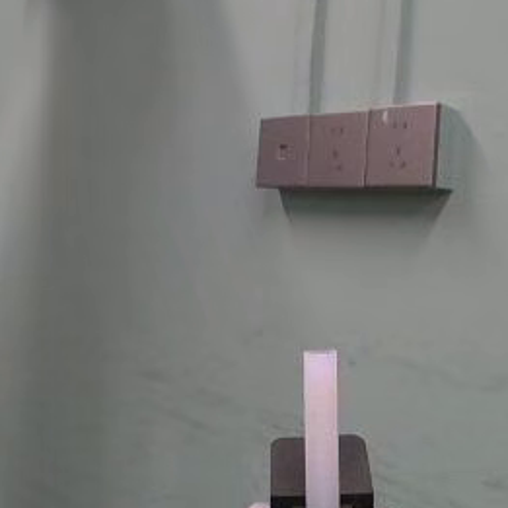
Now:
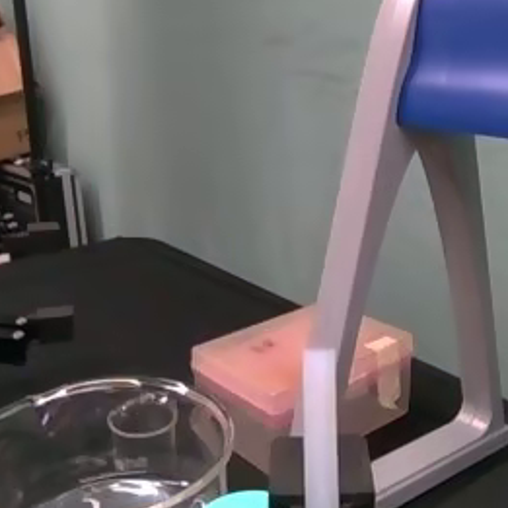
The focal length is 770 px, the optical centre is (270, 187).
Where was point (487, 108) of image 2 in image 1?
out of view
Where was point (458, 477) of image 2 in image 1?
out of view
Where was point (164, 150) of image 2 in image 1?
[23, 450]
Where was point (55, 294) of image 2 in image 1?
out of view
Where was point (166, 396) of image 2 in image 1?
out of view
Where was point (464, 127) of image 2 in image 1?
out of view
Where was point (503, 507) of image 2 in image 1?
out of view
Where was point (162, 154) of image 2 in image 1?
[20, 454]
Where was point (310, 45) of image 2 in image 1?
[184, 389]
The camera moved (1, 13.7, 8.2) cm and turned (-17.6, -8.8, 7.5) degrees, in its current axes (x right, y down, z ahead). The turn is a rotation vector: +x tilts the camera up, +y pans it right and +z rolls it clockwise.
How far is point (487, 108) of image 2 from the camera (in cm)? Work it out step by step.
In image 1: out of view, so can't triangulate
Depth ≈ 31.2 cm
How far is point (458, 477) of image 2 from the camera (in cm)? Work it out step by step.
In image 1: out of view, so can't triangulate
Depth ≈ 42.3 cm
